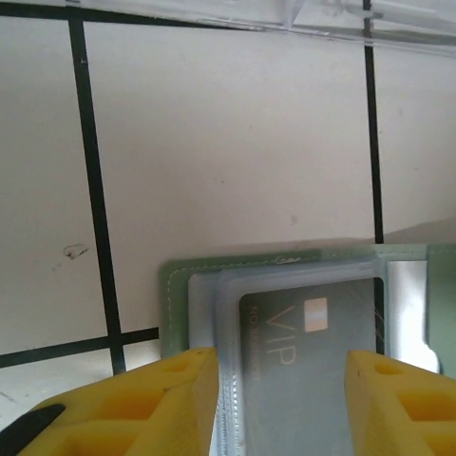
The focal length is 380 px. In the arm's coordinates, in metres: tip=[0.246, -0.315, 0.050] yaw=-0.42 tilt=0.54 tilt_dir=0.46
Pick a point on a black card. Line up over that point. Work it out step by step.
Black card: pixel (302, 332)
Where the gripper would land: (250, 332)
Offset right in the image ≈ 0.018 m
Offset up in the image ≈ -0.002 m
Image right, in the arm's axes = (cos(yaw), sin(yaw)) = (cos(-0.42), sin(-0.42)) = (0.913, -0.408)
Image up, in the arm's axes = (-sin(yaw), cos(yaw)) = (0.408, 0.913)
Move = offset right · image right + offset up · image up = 0.018 · (0.913, -0.408) + (-0.002) · (0.408, 0.913) = (0.016, -0.009) m
Target = tip + move = (0.246, -0.315) + (0.016, -0.009) = (0.262, -0.324) m
Length of the move = √(0.016² + (-0.009)²) = 0.018 m
Already lined up (within 0.02 m)? 0.018 < 0.02, so yes
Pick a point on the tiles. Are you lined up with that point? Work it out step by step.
Tiles: pixel (232, 142)
Where the gripper would land: (250, 332)
Offset right in the image ≈ -0.002 m
Offset up in the image ≈ 0.063 m
Image right, in the arm's axes = (cos(yaw), sin(yaw)) = (cos(-0.42), sin(-0.42)) = (0.913, -0.408)
Image up, in the arm's axes = (-sin(yaw), cos(yaw)) = (0.408, 0.913)
Move = offset right · image right + offset up · image up = -0.002 · (0.913, -0.408) + 0.063 · (0.408, 0.913) = (0.024, 0.058) m
Target = tip + move = (0.246, -0.315) + (0.024, 0.058) = (0.270, -0.257) m
Length of the move = √(0.024² + 0.058²) = 0.063 m
Lined up (within 0.02 m)? 0.063 ≥ 0.02, so no
